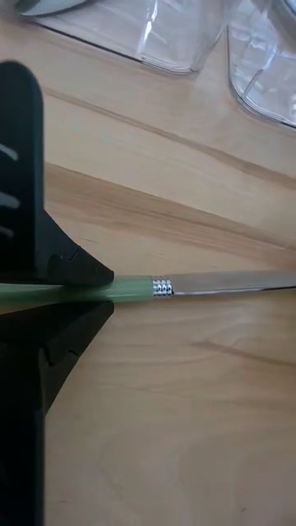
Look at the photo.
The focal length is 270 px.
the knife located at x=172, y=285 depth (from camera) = 9.4 centimetres
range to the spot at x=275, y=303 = 10.4 centimetres
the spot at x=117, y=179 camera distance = 10.5 centimetres
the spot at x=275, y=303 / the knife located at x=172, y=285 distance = 4.3 centimetres
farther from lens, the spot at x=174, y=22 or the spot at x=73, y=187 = the spot at x=174, y=22
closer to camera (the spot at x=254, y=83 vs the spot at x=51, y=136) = the spot at x=51, y=136
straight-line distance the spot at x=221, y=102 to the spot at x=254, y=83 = 3.0 centimetres
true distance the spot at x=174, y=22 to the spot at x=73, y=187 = 12.0 centimetres
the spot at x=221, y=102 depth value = 13.3 centimetres
